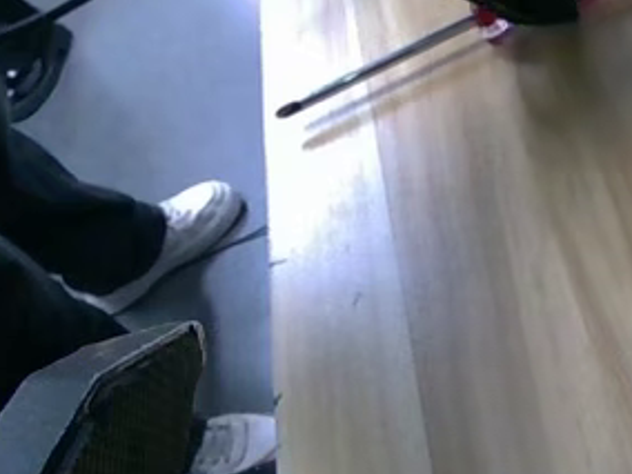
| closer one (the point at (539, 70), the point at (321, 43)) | The point at (539, 70). |
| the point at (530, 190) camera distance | 31.3 centimetres. |
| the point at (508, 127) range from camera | 33.8 centimetres. |
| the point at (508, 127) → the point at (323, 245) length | 8.6 centimetres. |
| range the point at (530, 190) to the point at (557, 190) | 1.0 centimetres. |
